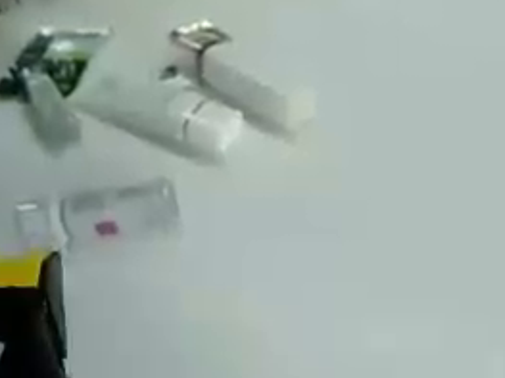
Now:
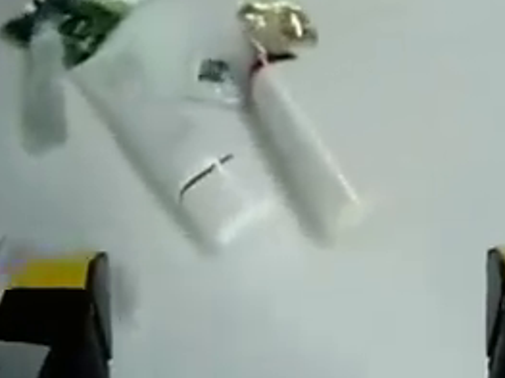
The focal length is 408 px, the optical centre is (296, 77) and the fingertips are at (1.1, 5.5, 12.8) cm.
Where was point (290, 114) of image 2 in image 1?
[235, 71]
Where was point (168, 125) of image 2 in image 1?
[153, 105]
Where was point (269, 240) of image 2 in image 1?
[250, 145]
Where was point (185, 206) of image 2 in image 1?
[188, 139]
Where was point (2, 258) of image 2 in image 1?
[69, 209]
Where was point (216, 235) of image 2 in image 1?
[216, 148]
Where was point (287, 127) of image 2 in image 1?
[234, 80]
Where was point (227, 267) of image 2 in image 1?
[230, 168]
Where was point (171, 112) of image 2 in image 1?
[151, 100]
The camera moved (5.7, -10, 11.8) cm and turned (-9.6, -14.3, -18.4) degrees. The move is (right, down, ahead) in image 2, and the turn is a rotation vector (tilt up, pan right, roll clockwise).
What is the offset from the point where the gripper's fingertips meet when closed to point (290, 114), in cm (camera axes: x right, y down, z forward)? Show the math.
In image 1: (235, 71)
Lens distortion: small
Without the rotation = (235, 71) rotated by (9.6, 14.3, 18.4) degrees = (352, 0)
Shift in y = 0 − 114 = -114 px
Pixels from centre = 0 − 77 = -77 px
Depth = (focal length × move down − pixels from centre × move ahead) / shift = (408 × (-10) − (-77) × 11.8) / (-114) = (-4080 − (-908.6)) / (-114) = -3171.4 / (-114) = 27.8 cm
Right of the camera = (x − centre x) × depth / focal length = (290 − 296) × 27.8 / 408 = -0.4 cm
Down from the camera = (y − centre y) × depth / focal length = (114 − 77) × 27.8 / 408 = 2.5 cm
Offset = (right, down, depth) − fingertips = (-0.4, 2.5, 27.8) − (1.1, 5.5, 12.8) = (-1.5, -3.0, 15.0) cm
Between the fingers? no
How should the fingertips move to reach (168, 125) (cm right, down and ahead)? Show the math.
In image 1: (153, 105)
Lens distortion: small
Without the rotation = (153, 105) rotated by (9.6, 14.3, 18.4) degrees = (267, 9)
Shift in y = 9 − 125 = -116 px
Pixels from centre = 9 − 77 = -68 px
Depth = (focal length × move down − pixels from centre × move ahead) / shift = (408 × (-10) − (-68) × 11.8) / (-116) = (-4080 − (-802.4)) / (-116) = -3277.6 / (-116) = 28.3 cm
Right of the camera ≈ -9.3 cm
Down from the camera ≈ 3.5 cm
Offset = (right, down, depth) − fingertips = (-9.3, 3.5, 28.3) − (1.1, 5.5, 12.8) = (-10.4, -2.0, 15.5) cm
Between the fingers? no
